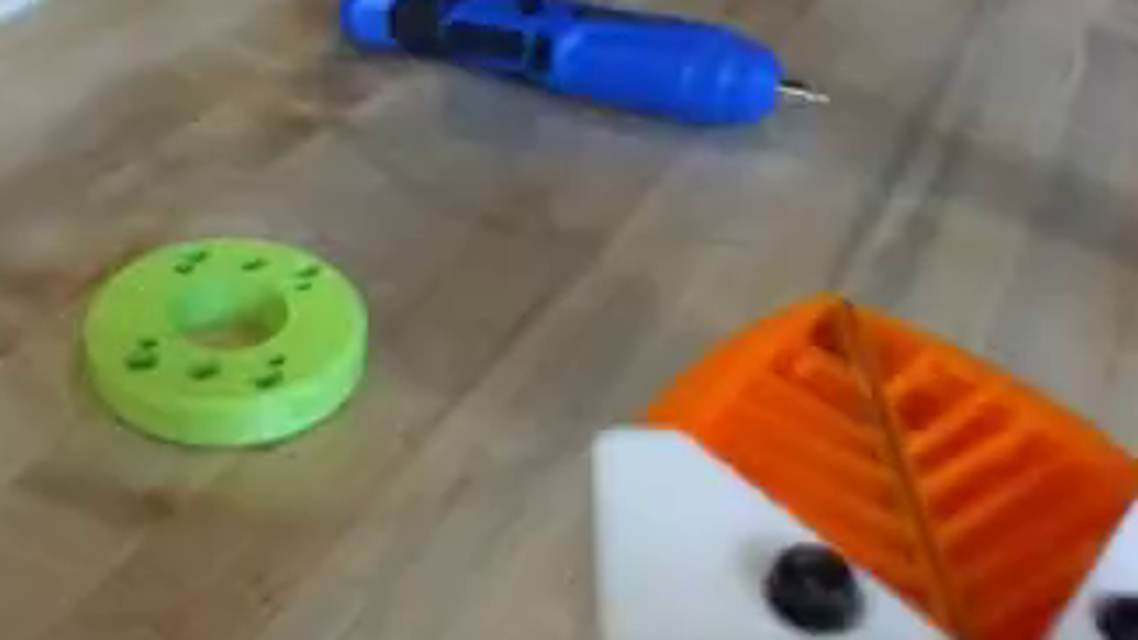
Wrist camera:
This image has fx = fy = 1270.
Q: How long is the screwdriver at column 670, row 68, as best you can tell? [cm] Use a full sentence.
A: From one end to the other, the screwdriver at column 670, row 68 is roughly 24 cm.
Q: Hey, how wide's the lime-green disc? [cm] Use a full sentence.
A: The breadth of the lime-green disc is about 9 cm.
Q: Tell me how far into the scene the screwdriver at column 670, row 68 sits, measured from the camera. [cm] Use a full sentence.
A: Measured from the camera, the screwdriver at column 670, row 68 is 56 cm away.
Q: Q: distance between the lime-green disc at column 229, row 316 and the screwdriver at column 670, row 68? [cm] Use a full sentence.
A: The lime-green disc at column 229, row 316 and the screwdriver at column 670, row 68 are 24 cm apart.
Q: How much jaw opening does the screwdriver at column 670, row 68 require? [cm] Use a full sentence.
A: The span of the screwdriver at column 670, row 68 from edge to edge is 4 cm.
